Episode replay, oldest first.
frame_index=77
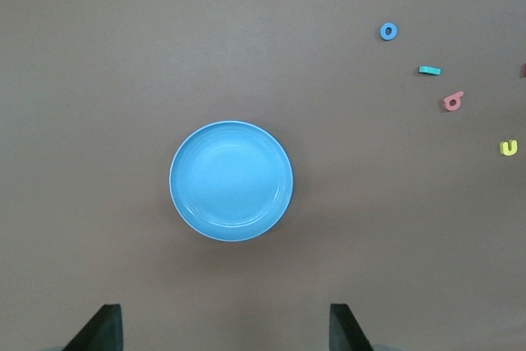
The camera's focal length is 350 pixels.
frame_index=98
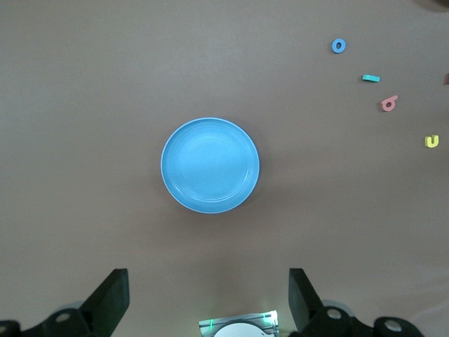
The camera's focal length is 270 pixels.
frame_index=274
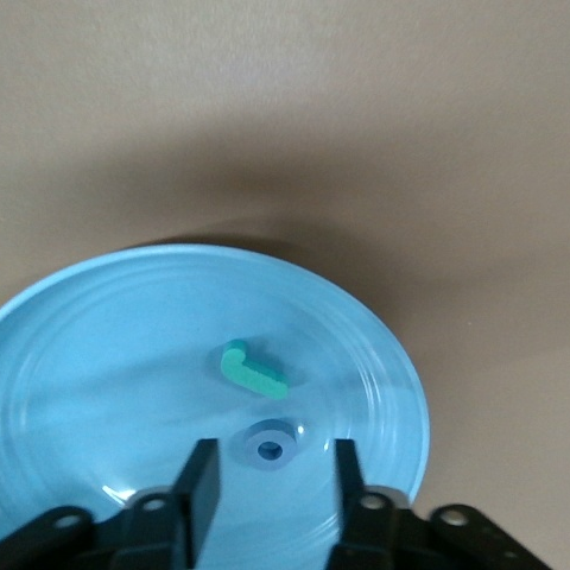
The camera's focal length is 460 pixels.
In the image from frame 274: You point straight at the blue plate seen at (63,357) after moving 3 inches left and 1 inch up.
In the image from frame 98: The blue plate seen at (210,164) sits 22 inches from the camera.
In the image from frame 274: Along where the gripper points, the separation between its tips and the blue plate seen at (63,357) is 1 inch.
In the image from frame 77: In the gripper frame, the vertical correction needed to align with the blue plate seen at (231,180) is 1 inch up.
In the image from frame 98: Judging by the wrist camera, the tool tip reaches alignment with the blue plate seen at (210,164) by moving up.
